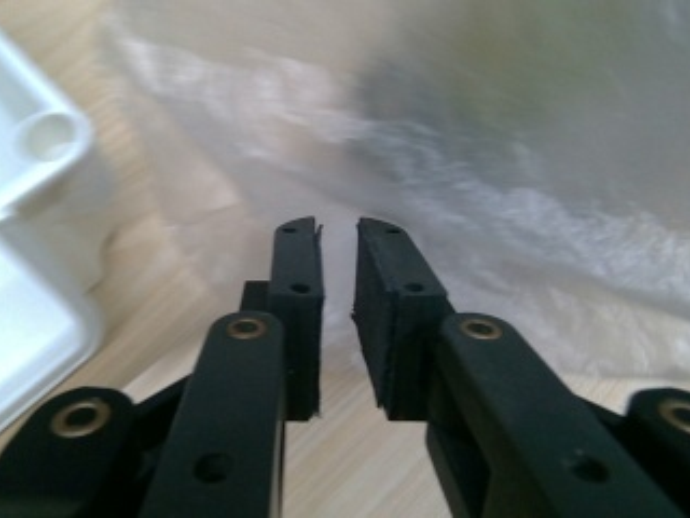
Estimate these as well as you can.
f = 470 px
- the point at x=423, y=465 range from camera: 16.8 centimetres.
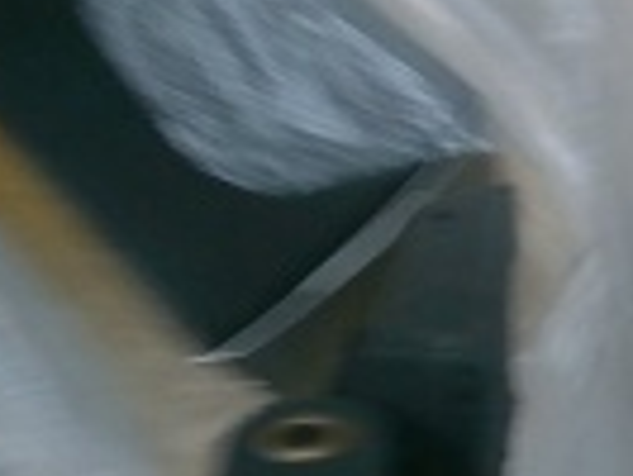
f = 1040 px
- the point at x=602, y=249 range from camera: 18.3 centimetres.
